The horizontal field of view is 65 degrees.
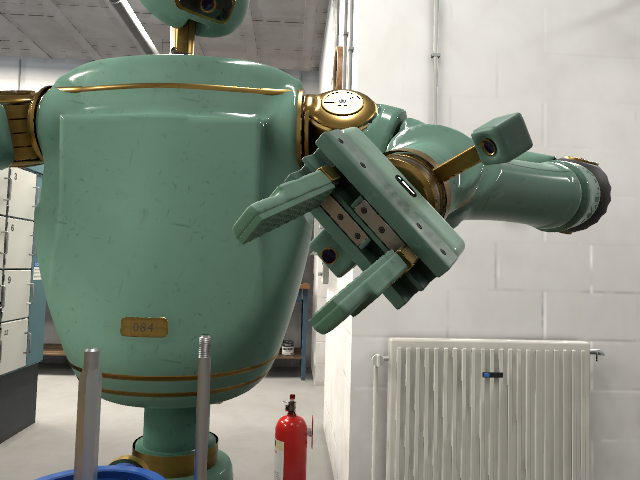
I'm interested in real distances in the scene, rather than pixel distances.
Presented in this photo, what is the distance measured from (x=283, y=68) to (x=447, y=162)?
5.489m

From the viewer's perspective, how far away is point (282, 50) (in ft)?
16.479

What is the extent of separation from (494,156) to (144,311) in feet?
1.578

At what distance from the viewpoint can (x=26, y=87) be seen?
532.3 cm

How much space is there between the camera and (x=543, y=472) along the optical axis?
1.931 metres

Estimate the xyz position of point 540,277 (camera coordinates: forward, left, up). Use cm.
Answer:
(205.9, -91.0, -15.5)

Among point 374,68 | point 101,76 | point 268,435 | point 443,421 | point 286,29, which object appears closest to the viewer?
point 101,76

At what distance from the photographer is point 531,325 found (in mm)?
2046

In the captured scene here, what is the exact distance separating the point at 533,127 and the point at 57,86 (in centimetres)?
189.0

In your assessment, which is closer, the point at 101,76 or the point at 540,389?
the point at 101,76

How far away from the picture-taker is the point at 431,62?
6.824ft

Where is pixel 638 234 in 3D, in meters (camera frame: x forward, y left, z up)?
(2.094, -1.337, 0.023)

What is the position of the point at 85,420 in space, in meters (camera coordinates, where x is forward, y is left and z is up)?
(0.313, 0.147, -0.113)

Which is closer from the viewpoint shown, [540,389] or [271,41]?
[540,389]

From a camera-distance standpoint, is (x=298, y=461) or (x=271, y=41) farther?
(x=271, y=41)

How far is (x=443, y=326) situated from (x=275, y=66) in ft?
13.782

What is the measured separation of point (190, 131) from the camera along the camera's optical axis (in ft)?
2.159

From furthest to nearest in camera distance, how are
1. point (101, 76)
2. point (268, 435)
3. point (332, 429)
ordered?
point (268, 435) > point (332, 429) > point (101, 76)

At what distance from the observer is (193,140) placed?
2.158ft

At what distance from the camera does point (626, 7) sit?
2.145m

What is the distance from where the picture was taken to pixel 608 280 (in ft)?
6.808

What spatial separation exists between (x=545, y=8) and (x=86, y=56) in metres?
4.779
